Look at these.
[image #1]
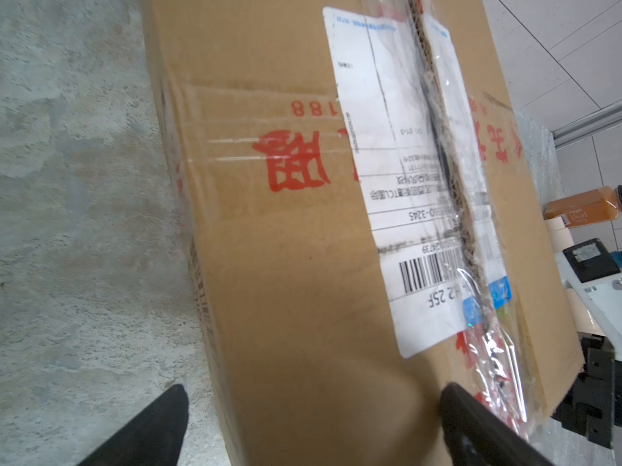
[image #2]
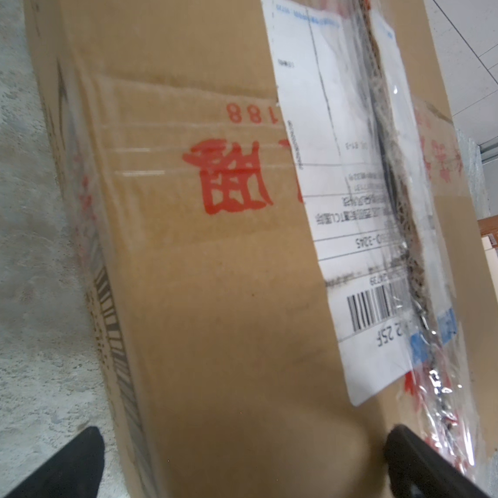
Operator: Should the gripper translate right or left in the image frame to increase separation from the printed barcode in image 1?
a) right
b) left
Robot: b)
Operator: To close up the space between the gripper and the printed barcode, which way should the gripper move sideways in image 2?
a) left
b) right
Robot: b)
